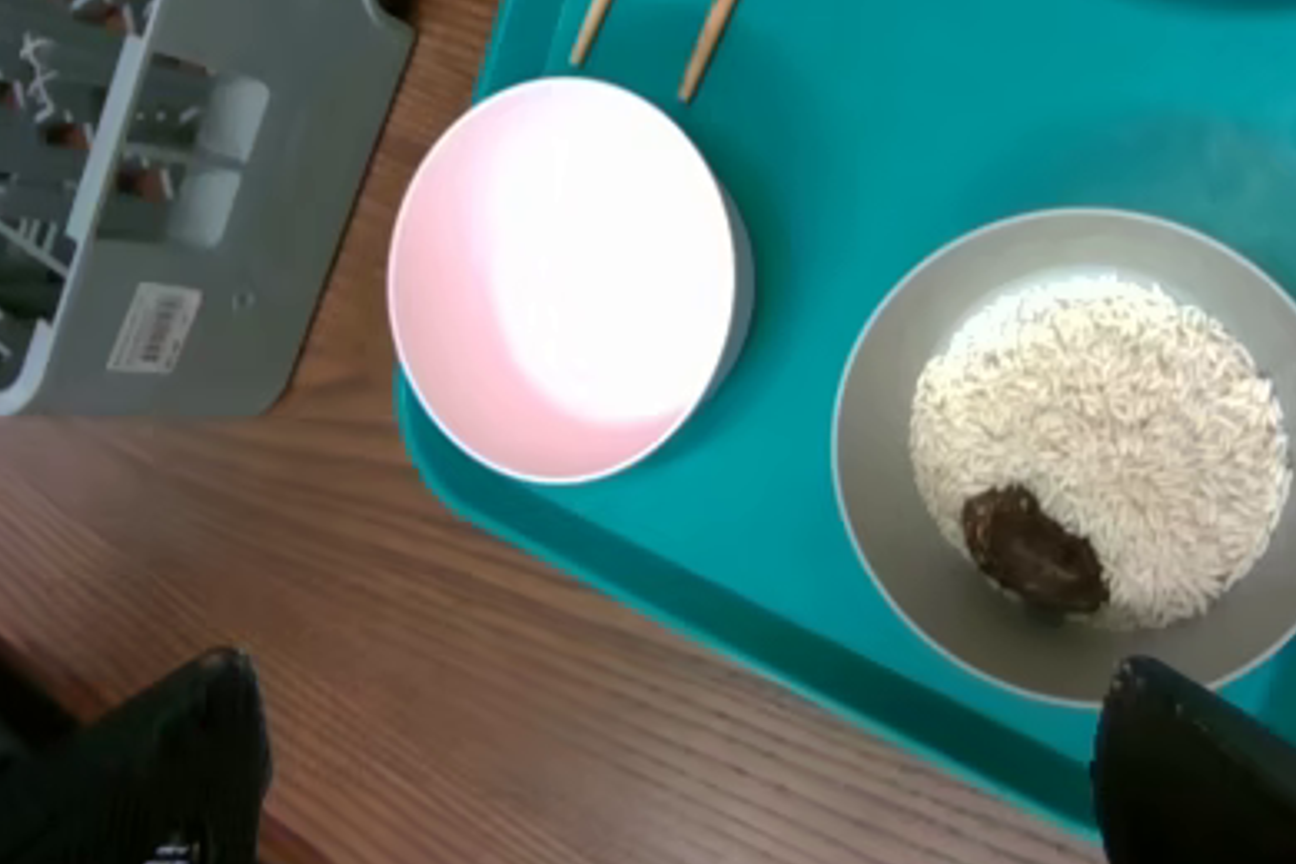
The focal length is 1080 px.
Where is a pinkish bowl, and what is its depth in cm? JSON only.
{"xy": [569, 254], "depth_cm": 35.8}
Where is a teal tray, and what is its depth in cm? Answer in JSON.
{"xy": [968, 78], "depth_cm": 31.3}
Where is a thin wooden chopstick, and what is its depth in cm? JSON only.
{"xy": [719, 11], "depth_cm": 34.3}
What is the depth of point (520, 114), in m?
0.332
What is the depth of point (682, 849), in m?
0.354
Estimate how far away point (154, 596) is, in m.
0.459
